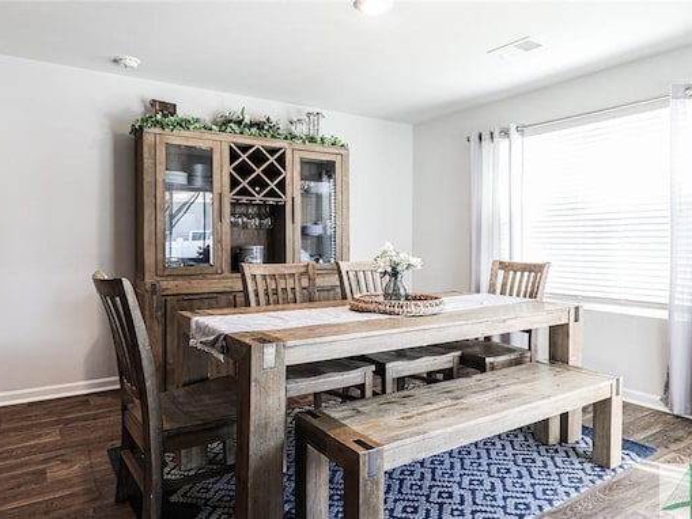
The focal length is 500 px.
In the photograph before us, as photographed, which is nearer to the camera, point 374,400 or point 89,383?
point 374,400

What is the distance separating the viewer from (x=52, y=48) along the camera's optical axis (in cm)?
325

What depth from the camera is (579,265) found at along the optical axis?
12.6ft

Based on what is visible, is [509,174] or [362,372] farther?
[509,174]

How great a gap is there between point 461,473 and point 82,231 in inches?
118

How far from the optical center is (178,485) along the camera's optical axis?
5.99 ft

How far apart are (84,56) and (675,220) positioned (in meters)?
3.95

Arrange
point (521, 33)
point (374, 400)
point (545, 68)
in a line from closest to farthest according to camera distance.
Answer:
point (374, 400), point (521, 33), point (545, 68)

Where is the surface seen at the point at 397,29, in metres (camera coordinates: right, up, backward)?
(0.30, 1.34, -2.93)

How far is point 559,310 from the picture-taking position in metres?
2.69

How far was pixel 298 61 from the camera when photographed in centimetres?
347

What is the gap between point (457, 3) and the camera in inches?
103

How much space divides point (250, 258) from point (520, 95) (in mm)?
2598

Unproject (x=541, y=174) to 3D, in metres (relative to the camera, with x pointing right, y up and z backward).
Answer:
(1.59, 0.69, -4.08)

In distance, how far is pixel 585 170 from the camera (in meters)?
3.76

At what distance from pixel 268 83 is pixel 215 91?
0.50 meters

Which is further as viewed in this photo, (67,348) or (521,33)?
(67,348)

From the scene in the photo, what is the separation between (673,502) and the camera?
2120 millimetres

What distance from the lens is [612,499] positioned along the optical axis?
7.04 feet

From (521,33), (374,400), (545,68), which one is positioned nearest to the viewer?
(374,400)

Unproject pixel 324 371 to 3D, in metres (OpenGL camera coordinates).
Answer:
(-0.10, -0.54, -2.44)

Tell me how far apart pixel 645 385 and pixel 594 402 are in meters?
1.26

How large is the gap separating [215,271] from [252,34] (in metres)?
1.63
